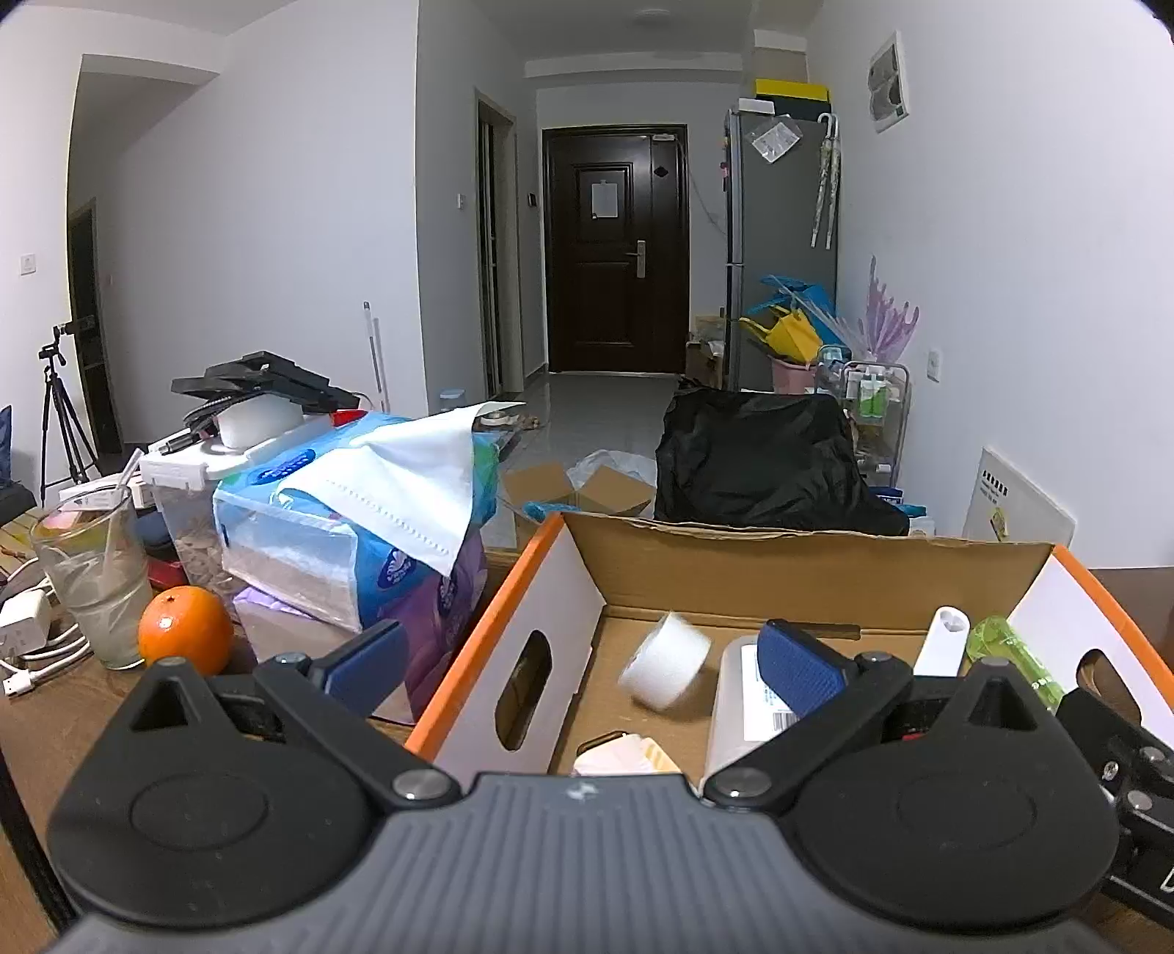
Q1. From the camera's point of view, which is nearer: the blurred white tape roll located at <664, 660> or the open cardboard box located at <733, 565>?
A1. the blurred white tape roll

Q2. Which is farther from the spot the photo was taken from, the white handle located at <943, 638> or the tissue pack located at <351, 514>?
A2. the white handle

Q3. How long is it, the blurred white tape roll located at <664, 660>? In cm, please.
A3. about 4.6 centimeters

